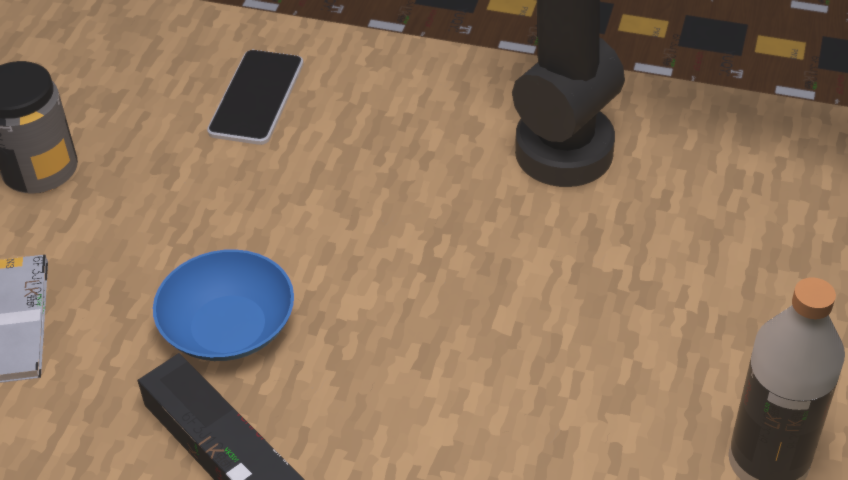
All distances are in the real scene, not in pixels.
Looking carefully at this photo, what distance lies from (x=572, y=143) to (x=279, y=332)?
1.191 feet

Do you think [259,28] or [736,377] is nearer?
[736,377]

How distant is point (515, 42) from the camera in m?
2.74

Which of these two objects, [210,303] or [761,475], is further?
[210,303]

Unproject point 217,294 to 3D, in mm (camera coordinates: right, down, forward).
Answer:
(-198, 52, 1337)

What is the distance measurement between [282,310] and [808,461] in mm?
488

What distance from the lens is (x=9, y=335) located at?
4.267 ft

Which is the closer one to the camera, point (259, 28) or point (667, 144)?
point (667, 144)

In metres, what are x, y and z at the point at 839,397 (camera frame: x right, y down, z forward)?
(0.370, 0.140, 1.244)

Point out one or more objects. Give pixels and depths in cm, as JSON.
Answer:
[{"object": "bottle", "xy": [788, 388], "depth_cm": 107.5}, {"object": "jar", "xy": [33, 130], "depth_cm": 137.8}]

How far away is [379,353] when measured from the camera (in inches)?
50.81

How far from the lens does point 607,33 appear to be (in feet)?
9.03

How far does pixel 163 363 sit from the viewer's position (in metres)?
1.24

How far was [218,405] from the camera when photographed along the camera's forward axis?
1.21 metres

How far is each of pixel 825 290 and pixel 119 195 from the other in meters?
0.74

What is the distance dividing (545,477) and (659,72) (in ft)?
5.26

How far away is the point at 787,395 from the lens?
108.1cm

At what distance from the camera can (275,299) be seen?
1.32 meters
